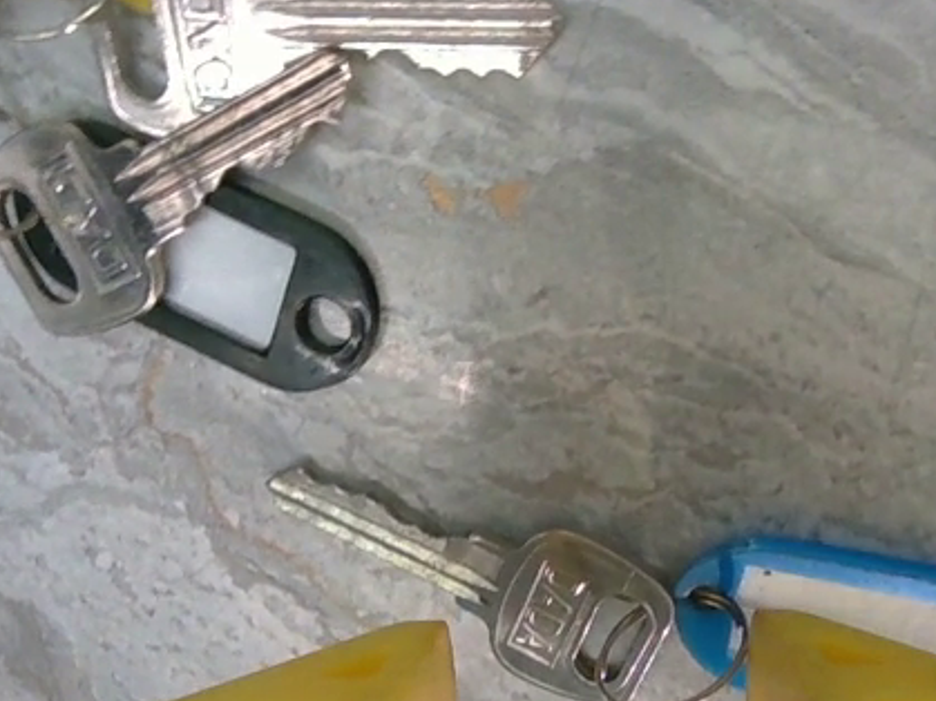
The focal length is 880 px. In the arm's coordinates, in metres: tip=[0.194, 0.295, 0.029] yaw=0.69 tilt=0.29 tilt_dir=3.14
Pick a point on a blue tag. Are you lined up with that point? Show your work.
Blue tag: pixel (925, 608)
Going straight down, the gripper lands at: (627, 590)
Offset right in the image ~ 0.035 m
Offset up in the image ~ 0.001 m
Image right, in the arm's axes = (cos(yaw), sin(yaw)) = (cos(0.69), sin(0.69)) = (0.771, 0.637)
Image up, in the arm's axes = (-sin(yaw), cos(yaw)) = (-0.637, 0.771)
Move = offset right * image right + offset up * image up = 0.035 * (0.771, 0.637) + 0.001 * (-0.637, 0.771) = (0.026, 0.023) m
Target = tip + move = (0.194, 0.295) + (0.026, 0.023) = (0.220, 0.318) m
Length of the move = sqrt(0.026**2 + 0.023**2) = 0.035 m
Lined up (within 0.02 m)? 0.035 >= 0.02, so no
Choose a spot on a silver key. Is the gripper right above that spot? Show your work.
Silver key: pixel (548, 617)
Going straight down, the gripper lands at: (627, 590)
Offset right in the image ~ -0.010 m
Offset up in the image ~ -0.005 m
Image right, in the arm's axes = (cos(yaw), sin(yaw)) = (cos(0.69), sin(0.69)) = (0.771, 0.637)
Image up, in the arm's axes = (-sin(yaw), cos(yaw)) = (-0.637, 0.771)
Move = offset right * image right + offset up * image up = -0.010 * (0.771, 0.637) + (-0.005) * (-0.637, 0.771) = (-0.005, -0.010) m
Target = tip + move = (0.194, 0.295) + (-0.005, -0.010) = (0.189, 0.285) m
Length of the move = sqrt((-0.005)**2 + (-0.010)**2) = 0.011 m
Lined up (within 0.02 m)? 0.011 < 0.02, so yes
